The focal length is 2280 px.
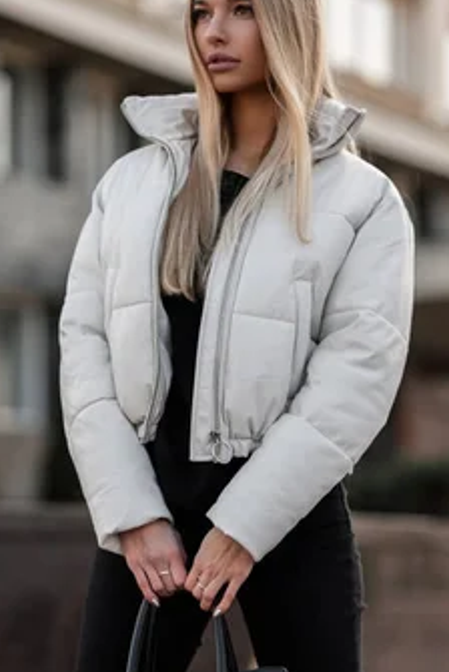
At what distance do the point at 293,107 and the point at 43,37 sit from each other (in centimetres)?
2002

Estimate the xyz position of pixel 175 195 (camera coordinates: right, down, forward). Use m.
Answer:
(-0.08, -0.24, 3.84)

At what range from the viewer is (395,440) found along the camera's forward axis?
30568 millimetres

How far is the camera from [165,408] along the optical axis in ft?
12.3

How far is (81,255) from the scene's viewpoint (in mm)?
3890

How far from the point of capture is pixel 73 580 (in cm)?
772

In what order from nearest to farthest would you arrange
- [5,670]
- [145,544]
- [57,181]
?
[145,544] < [5,670] < [57,181]

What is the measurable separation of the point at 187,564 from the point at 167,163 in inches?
27.5

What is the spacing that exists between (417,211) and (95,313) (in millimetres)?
28069

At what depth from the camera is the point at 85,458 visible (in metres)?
3.70

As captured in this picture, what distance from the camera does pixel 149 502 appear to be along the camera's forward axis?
11.8ft

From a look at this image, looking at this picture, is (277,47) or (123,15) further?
(123,15)

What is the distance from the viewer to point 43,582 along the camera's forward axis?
7639 mm

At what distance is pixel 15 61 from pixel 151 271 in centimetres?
2030

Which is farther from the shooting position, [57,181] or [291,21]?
[57,181]

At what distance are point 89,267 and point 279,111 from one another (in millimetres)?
422

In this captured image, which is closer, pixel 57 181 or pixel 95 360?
pixel 95 360

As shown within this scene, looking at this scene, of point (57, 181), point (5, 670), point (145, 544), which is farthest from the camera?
point (57, 181)

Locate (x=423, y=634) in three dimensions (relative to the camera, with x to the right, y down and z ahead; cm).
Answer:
(85, 127, 970)

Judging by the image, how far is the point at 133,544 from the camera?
11.9 feet

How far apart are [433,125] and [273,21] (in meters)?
28.1

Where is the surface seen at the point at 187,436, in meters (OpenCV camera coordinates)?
(-0.06, 0.16, 3.75)

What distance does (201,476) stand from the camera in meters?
3.70
